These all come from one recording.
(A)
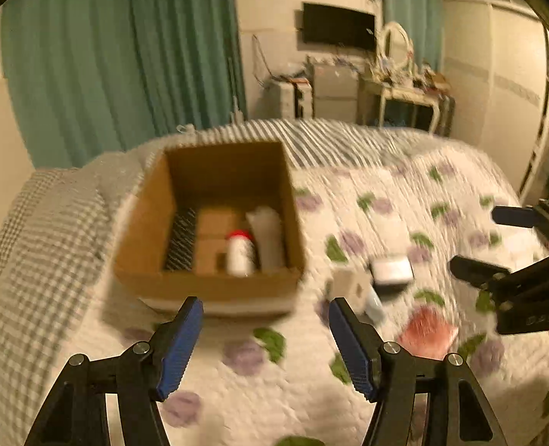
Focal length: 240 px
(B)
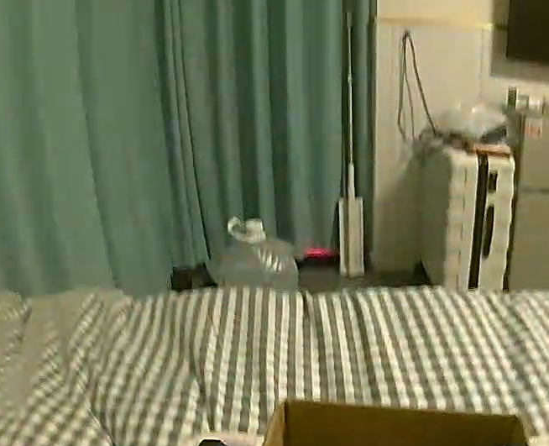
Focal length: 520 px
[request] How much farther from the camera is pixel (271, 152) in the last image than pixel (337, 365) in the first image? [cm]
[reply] 217.1 centimeters.
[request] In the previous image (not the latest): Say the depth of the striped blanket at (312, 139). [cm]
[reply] Approximately 53.9 centimeters.
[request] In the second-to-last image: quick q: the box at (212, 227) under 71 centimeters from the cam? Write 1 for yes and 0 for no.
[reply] 1
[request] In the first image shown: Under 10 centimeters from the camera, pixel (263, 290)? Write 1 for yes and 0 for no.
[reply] 0
